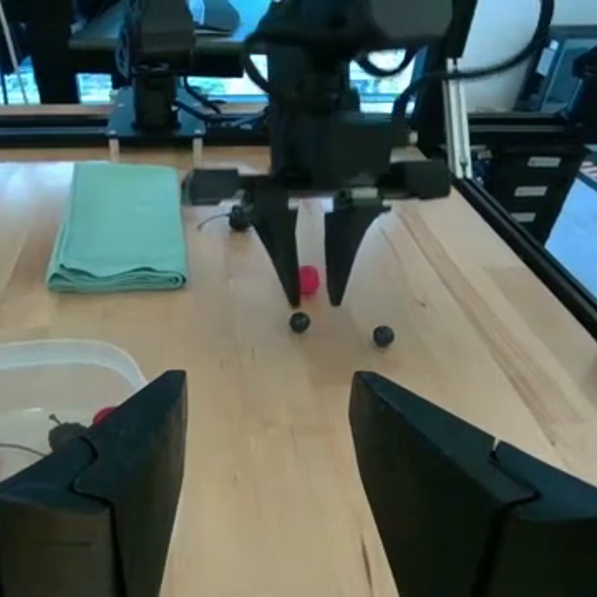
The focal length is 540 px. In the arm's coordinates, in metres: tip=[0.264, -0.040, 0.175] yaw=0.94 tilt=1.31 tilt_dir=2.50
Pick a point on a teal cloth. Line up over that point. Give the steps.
Teal cloth: pixel (121, 241)
Going straight down, the gripper lands: below the picture
Error right in the picture ~ -0.097 m
Error up in the picture ~ 0.349 m
Picture right, in the arm's axes = (cos(yaw), sin(yaw)) = (cos(0.94), sin(0.94)) = (0.590, 0.808)
Picture up, in the arm's axes = (-sin(yaw), cos(yaw)) = (-0.808, 0.590)
Move = error right * picture right + error up * picture up = -0.097 * (0.590, 0.808) + 0.349 * (-0.808, 0.590) = (-0.339, 0.128) m
Target = tip + move = (0.264, -0.040) + (-0.339, 0.128) = (-0.075, 0.088) m
Length of the move = sqrt((-0.339)**2 + 0.128**2) = 0.362 m
Lined up before the move (within 0.02 m)? 0.362 >= 0.02, so no
